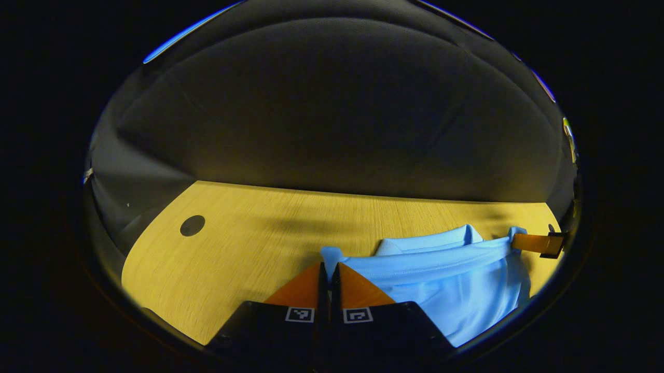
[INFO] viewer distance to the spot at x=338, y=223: 240 mm.
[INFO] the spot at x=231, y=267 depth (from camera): 168 mm.
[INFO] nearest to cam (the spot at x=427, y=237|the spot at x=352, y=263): The spot at x=352, y=263.
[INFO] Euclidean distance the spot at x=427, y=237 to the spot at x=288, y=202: 229 mm.
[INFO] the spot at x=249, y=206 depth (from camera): 262 mm.
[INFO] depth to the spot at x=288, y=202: 273 mm.
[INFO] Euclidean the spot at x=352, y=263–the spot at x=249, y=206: 199 mm.
